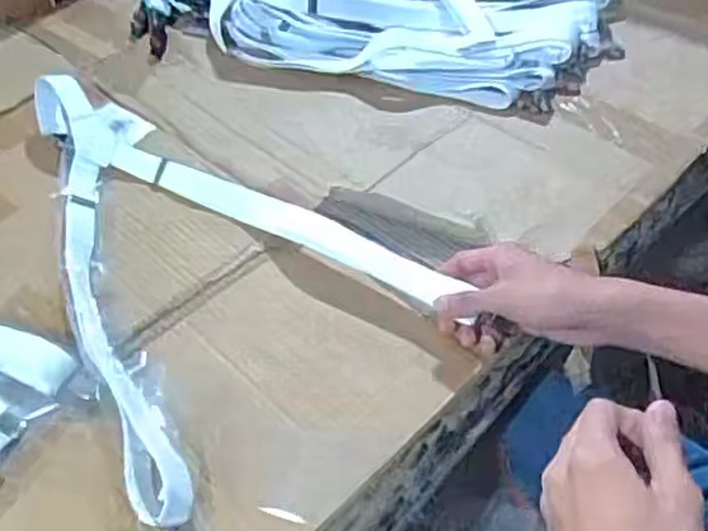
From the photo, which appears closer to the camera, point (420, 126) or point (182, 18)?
point (420, 126)

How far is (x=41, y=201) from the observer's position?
27.66 inches

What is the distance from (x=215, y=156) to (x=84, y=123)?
0.135m

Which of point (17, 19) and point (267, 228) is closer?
point (267, 228)

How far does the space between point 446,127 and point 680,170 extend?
0.731 ft

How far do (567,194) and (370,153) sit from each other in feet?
0.620

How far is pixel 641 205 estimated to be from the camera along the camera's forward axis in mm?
654

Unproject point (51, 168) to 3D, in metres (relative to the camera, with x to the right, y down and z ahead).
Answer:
(-0.292, -0.094, 0.724)

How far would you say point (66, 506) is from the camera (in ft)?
1.620

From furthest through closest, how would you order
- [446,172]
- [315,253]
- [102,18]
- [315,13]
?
[102,18], [315,13], [446,172], [315,253]

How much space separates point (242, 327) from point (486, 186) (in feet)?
0.849

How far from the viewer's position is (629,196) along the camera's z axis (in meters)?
0.661

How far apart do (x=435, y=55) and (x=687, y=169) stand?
27.7 centimetres

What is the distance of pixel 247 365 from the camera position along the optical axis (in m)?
0.563

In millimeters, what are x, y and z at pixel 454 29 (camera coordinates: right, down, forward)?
(110, -258, 808)

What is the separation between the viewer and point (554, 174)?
68.2 centimetres

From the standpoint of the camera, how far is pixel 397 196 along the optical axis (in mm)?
663

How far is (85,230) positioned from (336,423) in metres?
0.291

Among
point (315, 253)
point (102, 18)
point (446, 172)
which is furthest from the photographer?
point (102, 18)

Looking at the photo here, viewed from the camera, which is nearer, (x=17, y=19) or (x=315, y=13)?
(x=315, y=13)

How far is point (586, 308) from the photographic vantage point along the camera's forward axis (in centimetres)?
49.4

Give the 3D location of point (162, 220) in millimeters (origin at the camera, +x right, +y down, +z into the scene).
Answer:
(-174, -41, 681)

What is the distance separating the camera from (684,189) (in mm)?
694
